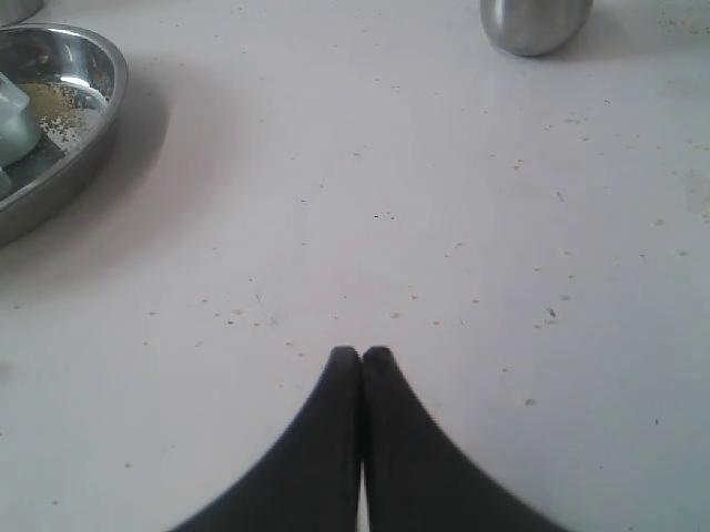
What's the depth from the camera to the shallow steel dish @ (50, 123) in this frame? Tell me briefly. About 40.1 centimeters from the camera.
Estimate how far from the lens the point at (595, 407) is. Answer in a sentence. It's about 22.6 centimeters away.
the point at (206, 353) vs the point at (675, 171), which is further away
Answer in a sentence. The more distant is the point at (675, 171).
